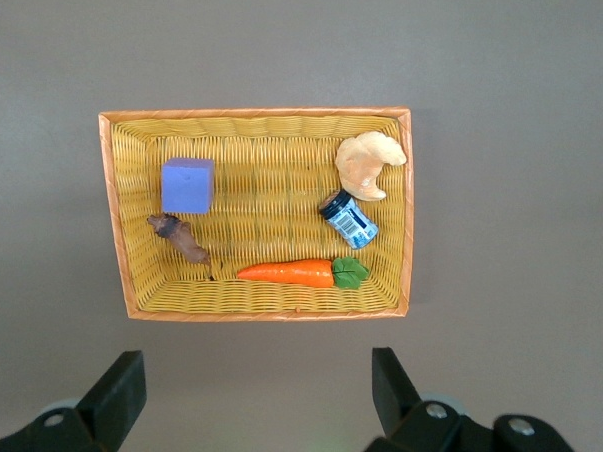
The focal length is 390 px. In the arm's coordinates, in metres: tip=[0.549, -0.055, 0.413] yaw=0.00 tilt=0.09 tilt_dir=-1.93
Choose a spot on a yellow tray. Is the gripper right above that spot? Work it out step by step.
Yellow tray: pixel (114, 212)
Where the gripper would land: (283, 199)
Error right in the picture ≈ -0.219 m
Error up in the picture ≈ -0.005 m
Picture right, in the arm's axes = (cos(yaw), sin(yaw)) = (cos(0.00), sin(0.00)) = (1.000, 0.000)
Picture up, in the arm's axes = (-sin(yaw), cos(yaw)) = (0.000, 1.000)
Move = error right · picture right + error up · picture up = -0.219 · (1.000, 0.000) + (-0.005) · (0.000, 1.000) = (-0.219, -0.005) m
New position = tip + move = (0.549, -0.055) + (-0.219, -0.005) = (0.330, -0.060) m
Distance to move = √((-0.219)² + (-0.005)²) = 0.219 m
Lined up (within 0.02 m)? 0.219 ≥ 0.02, so no
